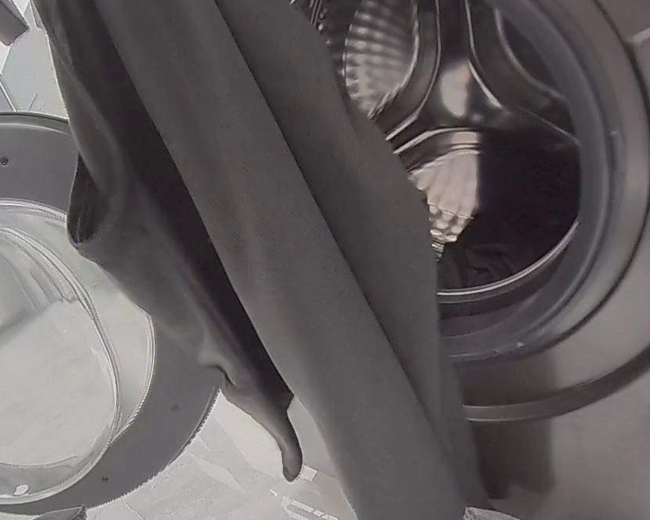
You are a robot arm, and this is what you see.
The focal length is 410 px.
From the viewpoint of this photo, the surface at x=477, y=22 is 419 millimeters away.
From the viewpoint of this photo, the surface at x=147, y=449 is 393 millimeters away.
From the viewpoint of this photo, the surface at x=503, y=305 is 326 millimeters away.
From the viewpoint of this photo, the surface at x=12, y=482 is 323 millimeters away.
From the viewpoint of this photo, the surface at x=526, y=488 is 342 millimeters away.
